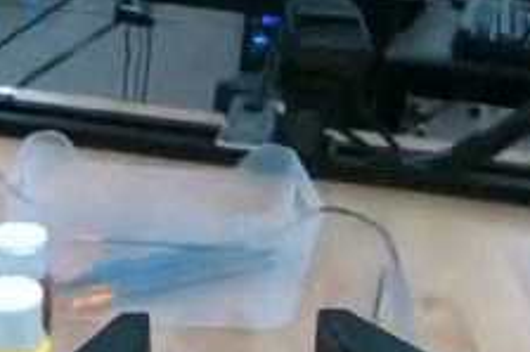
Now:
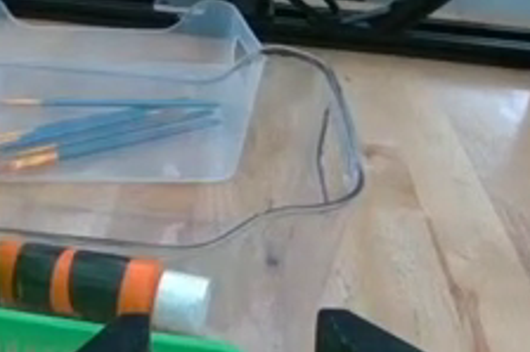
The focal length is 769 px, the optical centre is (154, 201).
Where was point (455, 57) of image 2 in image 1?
[519, 201]
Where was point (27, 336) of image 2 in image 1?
out of view
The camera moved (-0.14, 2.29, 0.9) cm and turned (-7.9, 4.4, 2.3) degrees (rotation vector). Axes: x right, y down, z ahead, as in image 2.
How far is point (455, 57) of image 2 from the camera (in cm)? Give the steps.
Match in image 1: (519, 201)
Lens distortion: small
Corrected for the turn = (519, 201) rotated by (7.9, -4.4, -2.3) degrees = (450, 83)
Disparity in y = 83 - 57 = 26 px
Pixels from centre = 83 - 201 = -118 px
Depth = (focal length × move down - pixels from centre × move ahead) / disparity = (769 × 2.29 - (-118) × 0.9) / 26 = (1761.01 - (-106.2)) / 26 = 1867.21 / 26 = 71.8 cm
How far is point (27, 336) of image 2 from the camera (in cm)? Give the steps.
Match in image 1: out of view, so can't triangulate
Estimated depth ≈ 27.7 cm
